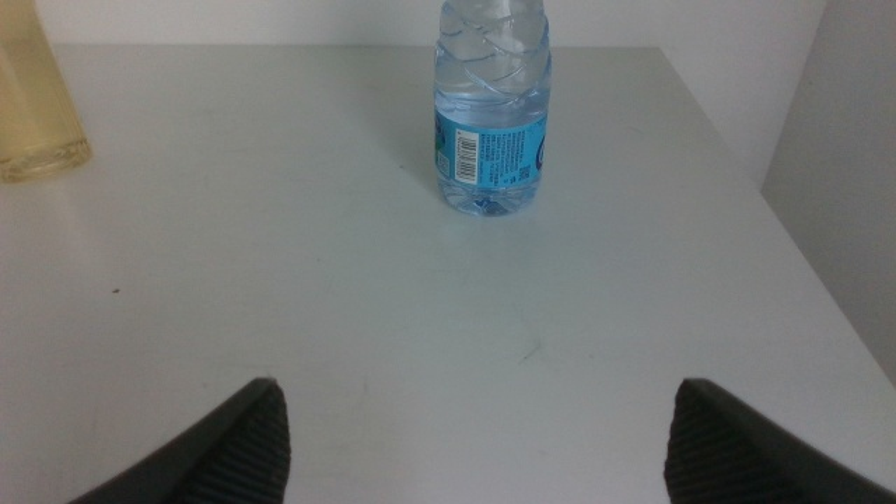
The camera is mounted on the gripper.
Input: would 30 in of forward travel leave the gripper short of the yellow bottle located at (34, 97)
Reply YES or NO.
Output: NO
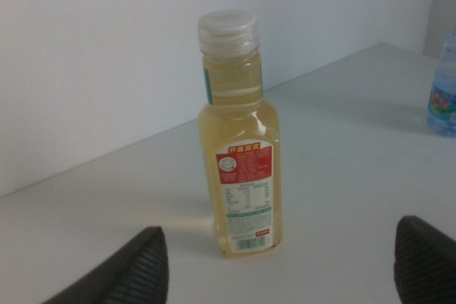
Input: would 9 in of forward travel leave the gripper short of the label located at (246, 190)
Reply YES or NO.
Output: NO
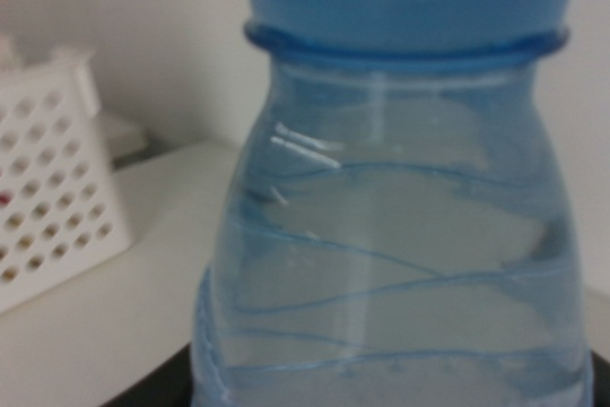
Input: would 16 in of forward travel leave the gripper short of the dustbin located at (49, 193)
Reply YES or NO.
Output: NO
